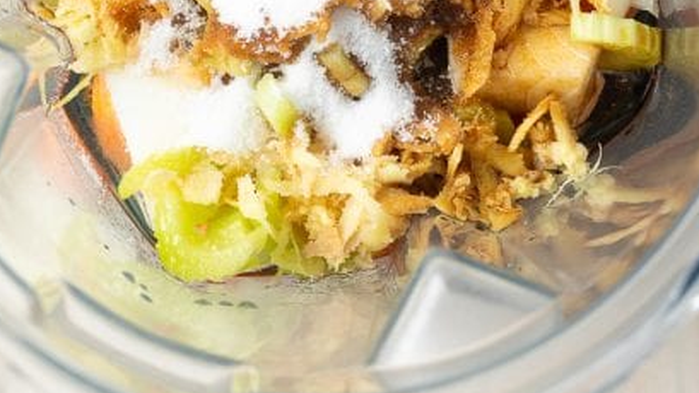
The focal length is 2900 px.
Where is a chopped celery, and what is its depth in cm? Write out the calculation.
Location: (193, 222)
Opposite edges: (134, 166), (250, 270)
Apparent size = sqrt((250 - 134)^2 + (270 - 166)^2) = 156 px
Actual size ≈ 3.1 cm
Depth = focal length * actual size / apparent size = 2900 * 3.1 / 156 = 57.6 cm
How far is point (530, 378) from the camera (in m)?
0.555
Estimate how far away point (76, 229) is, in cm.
59.6
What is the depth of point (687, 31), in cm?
59.4
